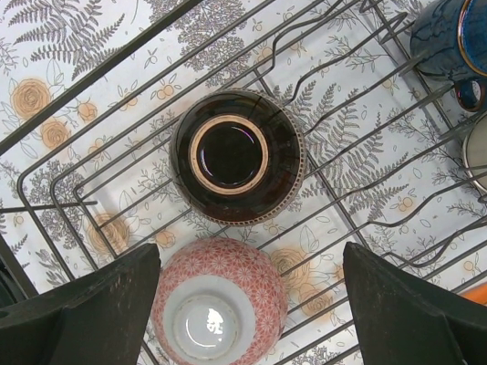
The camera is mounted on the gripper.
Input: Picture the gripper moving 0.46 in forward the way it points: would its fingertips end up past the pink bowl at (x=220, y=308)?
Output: Nope
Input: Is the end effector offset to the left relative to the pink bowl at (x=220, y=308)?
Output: Nope
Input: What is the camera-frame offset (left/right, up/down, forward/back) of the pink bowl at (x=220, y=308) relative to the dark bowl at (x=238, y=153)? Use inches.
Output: Left 0.5 in, down 4.2 in, forward 0.4 in
